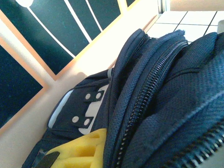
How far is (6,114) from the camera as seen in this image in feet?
1.010

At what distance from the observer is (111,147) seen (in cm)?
6.8

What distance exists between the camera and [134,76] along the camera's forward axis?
3.25 inches

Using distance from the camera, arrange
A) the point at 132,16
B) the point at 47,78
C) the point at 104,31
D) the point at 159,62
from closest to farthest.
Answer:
the point at 159,62, the point at 47,78, the point at 104,31, the point at 132,16

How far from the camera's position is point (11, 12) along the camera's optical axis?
268mm

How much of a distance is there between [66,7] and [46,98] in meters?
0.229

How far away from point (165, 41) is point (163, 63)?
2.0 centimetres

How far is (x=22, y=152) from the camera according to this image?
0.354 metres

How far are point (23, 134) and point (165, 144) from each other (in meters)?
0.391

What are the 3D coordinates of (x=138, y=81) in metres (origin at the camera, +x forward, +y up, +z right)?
(0.082, 0.002, 0.015)

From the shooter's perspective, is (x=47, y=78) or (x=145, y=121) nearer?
(x=145, y=121)

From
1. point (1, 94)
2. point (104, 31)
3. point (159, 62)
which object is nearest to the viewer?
point (159, 62)

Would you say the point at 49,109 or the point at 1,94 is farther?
the point at 49,109

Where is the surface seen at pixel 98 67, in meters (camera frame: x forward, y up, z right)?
(0.480, 0.054, -0.046)

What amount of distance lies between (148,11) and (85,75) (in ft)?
1.332

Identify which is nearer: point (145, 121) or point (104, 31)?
point (145, 121)

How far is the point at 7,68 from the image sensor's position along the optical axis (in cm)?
28.7

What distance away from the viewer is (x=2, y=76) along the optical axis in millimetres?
284

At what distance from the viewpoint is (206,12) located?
1.781 ft

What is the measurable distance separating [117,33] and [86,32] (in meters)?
0.135

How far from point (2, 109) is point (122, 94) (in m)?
0.326

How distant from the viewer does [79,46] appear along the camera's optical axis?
0.404 m

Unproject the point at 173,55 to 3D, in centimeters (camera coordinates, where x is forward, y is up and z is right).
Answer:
(8.7, 1.7, 3.7)
